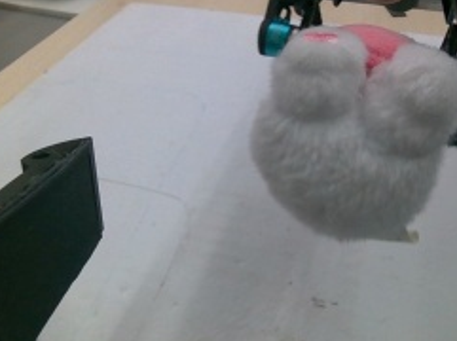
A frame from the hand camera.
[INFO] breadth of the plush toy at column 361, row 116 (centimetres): 4.4
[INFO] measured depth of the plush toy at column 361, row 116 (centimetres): 9.5
